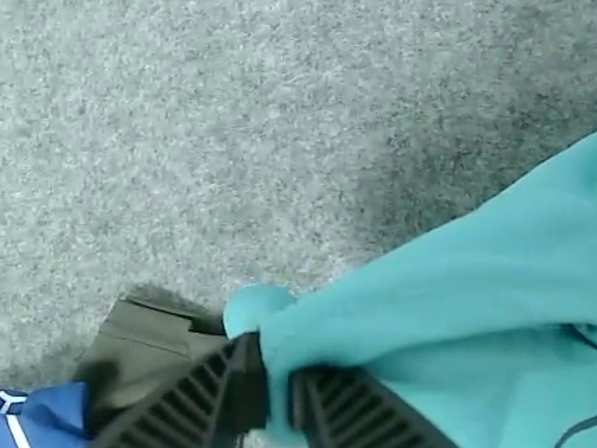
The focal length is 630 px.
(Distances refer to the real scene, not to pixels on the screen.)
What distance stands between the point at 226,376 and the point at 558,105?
20.8 cm

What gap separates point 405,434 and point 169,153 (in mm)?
242

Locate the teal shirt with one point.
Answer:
(491,284)

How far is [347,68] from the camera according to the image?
295 millimetres

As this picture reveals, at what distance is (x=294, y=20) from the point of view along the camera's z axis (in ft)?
1.007

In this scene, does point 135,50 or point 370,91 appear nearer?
point 370,91

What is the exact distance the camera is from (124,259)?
12.38 inches

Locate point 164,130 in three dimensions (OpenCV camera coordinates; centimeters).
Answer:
(-6.7, -4.7, 31.8)

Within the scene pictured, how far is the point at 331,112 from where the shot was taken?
0.294m

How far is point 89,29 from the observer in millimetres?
342

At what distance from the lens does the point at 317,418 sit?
4.13 inches

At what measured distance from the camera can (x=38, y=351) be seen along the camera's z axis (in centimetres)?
32.1

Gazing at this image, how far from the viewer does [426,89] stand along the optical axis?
28.2 centimetres

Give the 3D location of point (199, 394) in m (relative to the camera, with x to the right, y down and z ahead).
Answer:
(-0.017, 0.030, 0.110)

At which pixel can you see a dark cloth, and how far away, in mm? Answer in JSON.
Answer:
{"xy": [144, 341], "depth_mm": 291}

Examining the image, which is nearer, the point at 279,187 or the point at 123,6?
the point at 279,187

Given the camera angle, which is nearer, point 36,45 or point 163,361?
point 163,361

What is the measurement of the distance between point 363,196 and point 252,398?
0.174 metres

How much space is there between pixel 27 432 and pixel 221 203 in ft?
0.422
